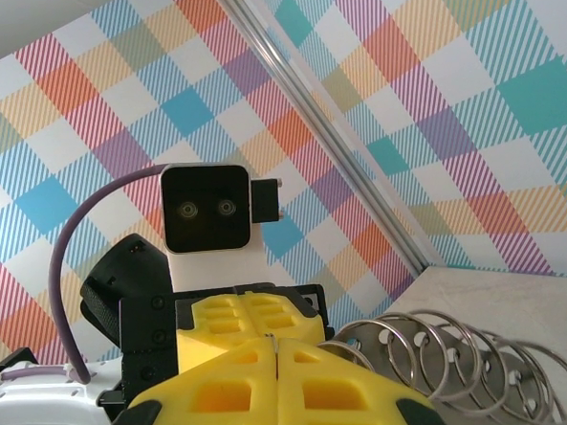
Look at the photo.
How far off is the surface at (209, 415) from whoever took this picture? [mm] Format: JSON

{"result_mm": 59}

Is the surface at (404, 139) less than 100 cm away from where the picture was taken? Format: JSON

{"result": true}

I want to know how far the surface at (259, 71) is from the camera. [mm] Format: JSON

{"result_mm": 904}

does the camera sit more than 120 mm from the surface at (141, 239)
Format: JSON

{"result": true}

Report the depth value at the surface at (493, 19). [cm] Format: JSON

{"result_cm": 49.3}

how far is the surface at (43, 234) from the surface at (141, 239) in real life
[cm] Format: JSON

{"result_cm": 60.3}

